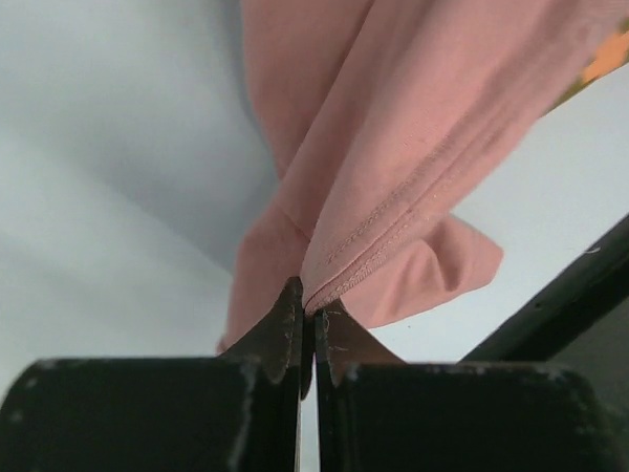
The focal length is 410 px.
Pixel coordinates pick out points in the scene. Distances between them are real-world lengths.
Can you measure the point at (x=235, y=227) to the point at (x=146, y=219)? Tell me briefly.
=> roughly 0.049 m
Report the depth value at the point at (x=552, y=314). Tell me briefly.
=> Its depth is about 0.254 m.
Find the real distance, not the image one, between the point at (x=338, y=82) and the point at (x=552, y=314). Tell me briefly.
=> Somewhere around 0.195 m.
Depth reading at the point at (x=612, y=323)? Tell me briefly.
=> I'd estimate 0.246 m.
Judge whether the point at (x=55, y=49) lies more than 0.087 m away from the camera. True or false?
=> True.
